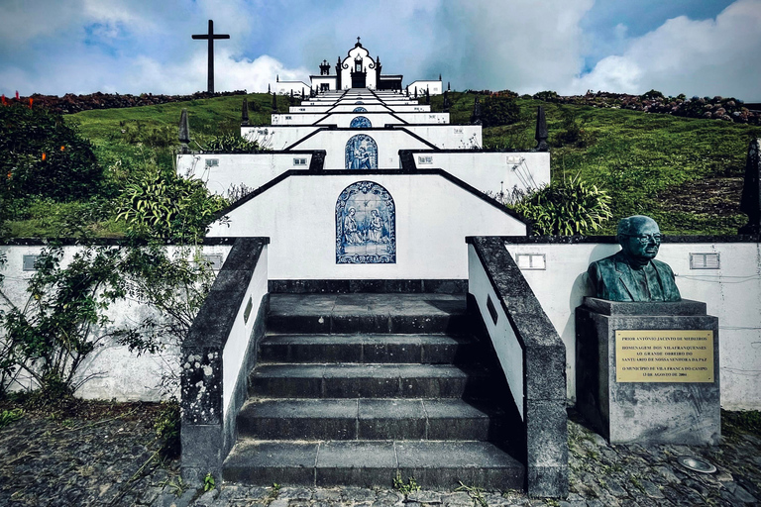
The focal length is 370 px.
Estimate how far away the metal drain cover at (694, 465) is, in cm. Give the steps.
Edge pixels: (677, 458), (717, 470)
True size ≈ 39.5 cm
Size in pixels = √((717 − 677)² + (470 − 458)²) = 42 px
Depth = focal length × true size ÷ size in pixels = 370 × 39.5 ÷ 42 = 348.0 cm
